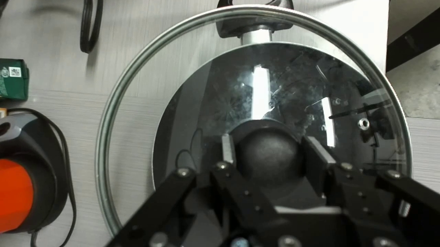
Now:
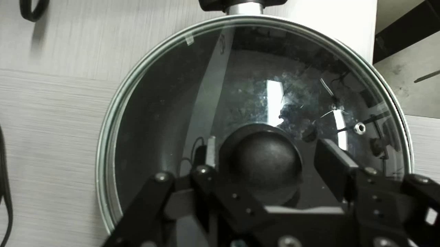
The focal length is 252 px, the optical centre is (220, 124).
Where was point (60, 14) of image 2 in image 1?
[108, 44]
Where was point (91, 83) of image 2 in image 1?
[134, 100]
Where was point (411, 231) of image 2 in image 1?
on the gripper
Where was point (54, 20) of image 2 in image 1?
[103, 49]
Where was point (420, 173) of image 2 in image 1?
[437, 174]
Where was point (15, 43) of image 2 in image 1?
[74, 70]
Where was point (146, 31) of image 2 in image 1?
[177, 53]
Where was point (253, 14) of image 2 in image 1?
[265, 42]
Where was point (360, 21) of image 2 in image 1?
[371, 32]
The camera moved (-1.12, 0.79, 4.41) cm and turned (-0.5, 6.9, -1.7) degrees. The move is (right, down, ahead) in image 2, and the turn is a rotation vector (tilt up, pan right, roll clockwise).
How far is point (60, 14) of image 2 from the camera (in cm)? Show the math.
In image 1: (108, 44)
Lens distortion: small
With the camera's turn undone = (108, 44) rotated by (0.5, -6.9, 1.7) degrees = (72, 32)
Shift in y = 32 - 14 = 18 px
Pixels from centre = 32 - 124 = -92 px
Depth = (focal length * move down - pixels from centre * move ahead) / shift = (252 * 0.79 - (-92) * 4.41) / 18 = (199.08 - (-405.72)) / 18 = 604.8 / 18 = 33.6 cm
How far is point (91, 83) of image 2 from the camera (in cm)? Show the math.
In image 1: (134, 100)
Lens distortion: small
With the camera's turn undone = (134, 100) rotated by (0.5, -6.9, 1.7) degrees = (99, 93)
Shift in y = 93 - 83 = 10 px
Pixels from centre = 93 - 124 = -31 px
Depth = (focal length * move down - pixels from centre * move ahead) / shift = (252 * 0.79 - (-31) * 4.41) / 10 = (199.08 - (-136.71)) / 10 = 335.79 / 10 = 33.6 cm
